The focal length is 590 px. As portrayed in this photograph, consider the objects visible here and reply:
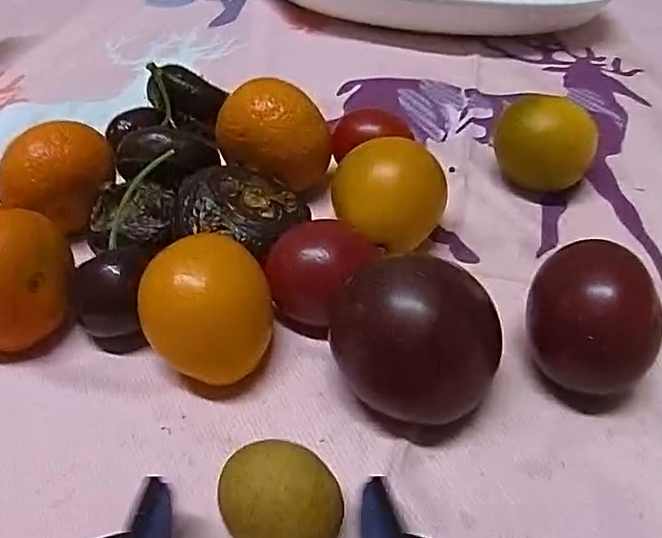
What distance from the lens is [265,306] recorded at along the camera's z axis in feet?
0.483

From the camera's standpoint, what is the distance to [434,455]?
13.5 centimetres

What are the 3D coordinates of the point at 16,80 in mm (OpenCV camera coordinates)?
(-197, -129, 328)

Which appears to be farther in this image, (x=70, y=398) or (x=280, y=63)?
(x=280, y=63)

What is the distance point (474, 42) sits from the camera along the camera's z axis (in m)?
0.325

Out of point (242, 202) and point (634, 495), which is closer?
point (634, 495)

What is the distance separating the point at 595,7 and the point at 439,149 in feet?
0.590

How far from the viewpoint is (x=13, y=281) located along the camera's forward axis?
0.149m

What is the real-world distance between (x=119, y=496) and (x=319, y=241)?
3.32 inches

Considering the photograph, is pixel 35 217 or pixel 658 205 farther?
pixel 658 205

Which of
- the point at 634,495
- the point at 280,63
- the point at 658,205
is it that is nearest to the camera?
the point at 634,495

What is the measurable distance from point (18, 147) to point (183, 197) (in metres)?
0.071

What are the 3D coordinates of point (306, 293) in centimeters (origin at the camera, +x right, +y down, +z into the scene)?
(-0.7, 0.7, 15.5)

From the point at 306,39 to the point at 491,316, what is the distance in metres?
0.251

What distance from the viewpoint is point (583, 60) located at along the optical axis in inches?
12.32

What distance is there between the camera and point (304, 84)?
11.20 inches

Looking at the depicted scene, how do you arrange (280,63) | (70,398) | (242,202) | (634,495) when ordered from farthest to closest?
(280,63)
(242,202)
(70,398)
(634,495)

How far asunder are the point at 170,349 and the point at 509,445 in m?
0.088

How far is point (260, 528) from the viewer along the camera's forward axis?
0.357 ft

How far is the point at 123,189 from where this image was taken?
0.188m

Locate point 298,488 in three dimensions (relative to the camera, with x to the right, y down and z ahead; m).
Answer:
(-0.006, 0.043, 0.110)

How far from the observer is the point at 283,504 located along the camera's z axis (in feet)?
0.357

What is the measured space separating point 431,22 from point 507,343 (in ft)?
0.699
